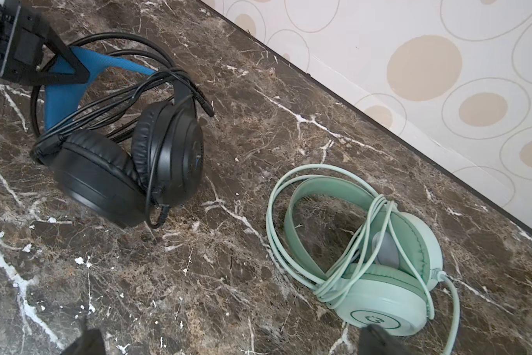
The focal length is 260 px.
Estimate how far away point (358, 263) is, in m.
0.296
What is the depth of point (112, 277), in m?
0.321
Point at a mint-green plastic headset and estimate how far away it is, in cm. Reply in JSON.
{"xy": [375, 286], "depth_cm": 27.7}
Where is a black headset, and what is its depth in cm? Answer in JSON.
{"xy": [115, 182], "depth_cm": 22.9}
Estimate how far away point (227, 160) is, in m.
0.416
